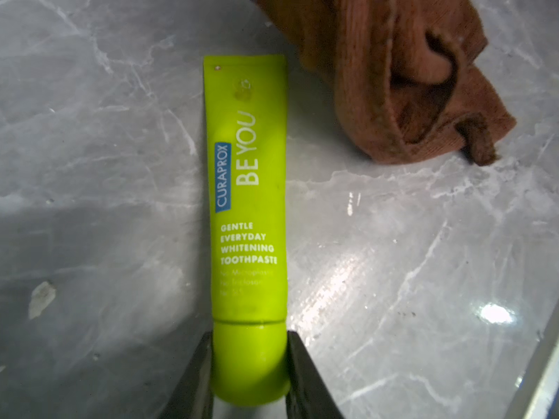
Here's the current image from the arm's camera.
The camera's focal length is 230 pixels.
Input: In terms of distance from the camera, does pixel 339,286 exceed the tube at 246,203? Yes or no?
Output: Yes.
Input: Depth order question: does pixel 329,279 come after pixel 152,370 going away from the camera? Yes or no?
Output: Yes.
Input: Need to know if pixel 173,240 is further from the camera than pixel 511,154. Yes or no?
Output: No.
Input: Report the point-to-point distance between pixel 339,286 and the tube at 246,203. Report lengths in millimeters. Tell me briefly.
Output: Roughly 65 mm.
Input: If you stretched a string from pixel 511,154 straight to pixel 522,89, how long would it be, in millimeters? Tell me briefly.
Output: Approximately 56 mm.
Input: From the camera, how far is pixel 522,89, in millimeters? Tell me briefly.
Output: About 192 mm.
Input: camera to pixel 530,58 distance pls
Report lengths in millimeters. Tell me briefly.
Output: About 204 mm from the camera.
